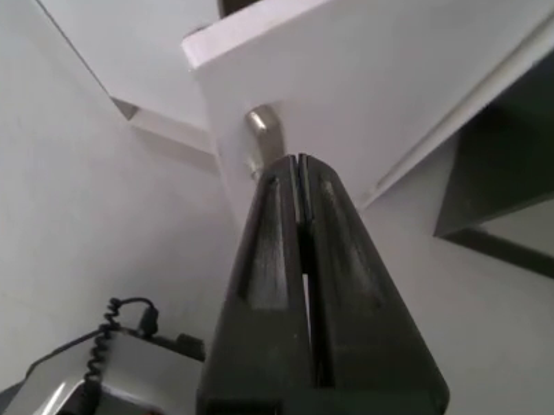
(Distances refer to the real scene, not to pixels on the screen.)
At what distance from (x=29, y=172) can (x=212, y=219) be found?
43.8 cm

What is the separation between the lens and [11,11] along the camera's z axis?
1044 mm

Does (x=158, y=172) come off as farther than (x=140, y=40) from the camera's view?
Yes

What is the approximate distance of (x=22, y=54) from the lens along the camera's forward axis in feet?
3.383

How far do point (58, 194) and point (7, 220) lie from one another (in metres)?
0.129

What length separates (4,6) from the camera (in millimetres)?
1045

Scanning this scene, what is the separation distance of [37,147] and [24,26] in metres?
0.296

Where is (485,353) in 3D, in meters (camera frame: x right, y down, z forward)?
(0.441, 0.310, 0.971)

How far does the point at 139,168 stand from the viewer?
1042mm

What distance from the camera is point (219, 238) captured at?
1.033 m

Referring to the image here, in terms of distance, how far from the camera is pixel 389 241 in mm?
1014

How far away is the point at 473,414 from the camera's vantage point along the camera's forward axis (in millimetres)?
952

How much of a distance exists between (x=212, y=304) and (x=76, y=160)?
460 mm

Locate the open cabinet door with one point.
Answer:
(406, 46)

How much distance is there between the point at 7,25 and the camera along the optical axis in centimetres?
103.9

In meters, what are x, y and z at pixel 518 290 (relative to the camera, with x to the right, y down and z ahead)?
(0.527, 0.181, 0.998)
